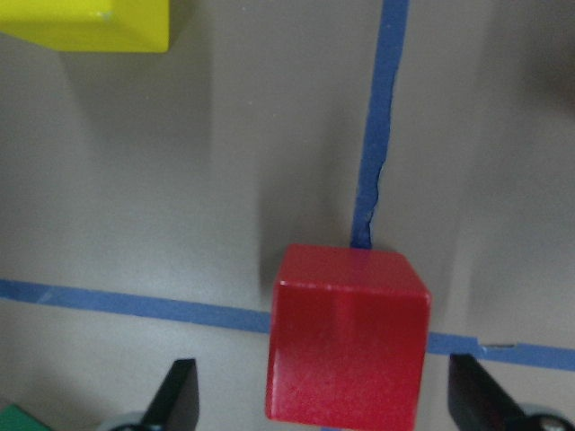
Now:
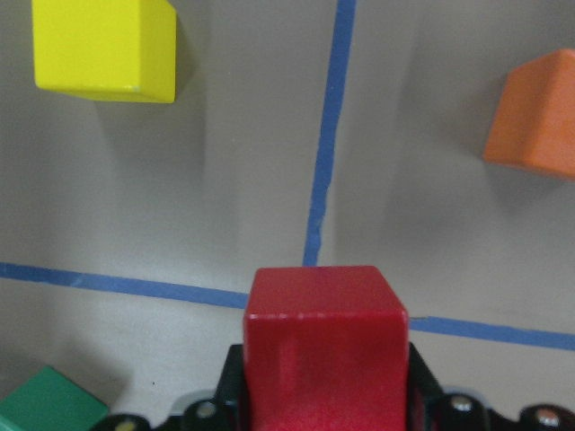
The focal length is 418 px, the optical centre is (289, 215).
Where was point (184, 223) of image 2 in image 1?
[185, 218]
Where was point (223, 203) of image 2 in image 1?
[237, 191]
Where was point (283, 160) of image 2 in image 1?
[320, 130]
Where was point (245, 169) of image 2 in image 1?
[267, 143]
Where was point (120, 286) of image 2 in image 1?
[102, 303]
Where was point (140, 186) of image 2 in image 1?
[125, 169]
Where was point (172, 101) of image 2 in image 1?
[165, 49]
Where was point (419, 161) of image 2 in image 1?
[511, 128]
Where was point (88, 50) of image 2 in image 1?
out of view
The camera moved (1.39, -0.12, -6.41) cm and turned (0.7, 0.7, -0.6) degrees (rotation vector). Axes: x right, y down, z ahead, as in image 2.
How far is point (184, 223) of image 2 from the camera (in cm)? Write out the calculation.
In image 1: (185, 218)
Lens distortion: small
With the camera's turn undone = (185, 218) rotated by (-0.7, -0.7, 0.6) degrees = (179, 222)
Disparity in x = 179 - 184 = -5 px, too small to triangulate
Depth ≈ 24.4 cm
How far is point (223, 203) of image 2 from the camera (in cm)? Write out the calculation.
In image 1: (237, 191)
Lens distortion: small
With the camera's turn undone = (237, 191) rotated by (-0.7, -0.7, 0.6) degrees = (232, 196)
Disparity in x = 232 - 223 = 9 px, too small to triangulate
Depth ≈ 24.0 cm
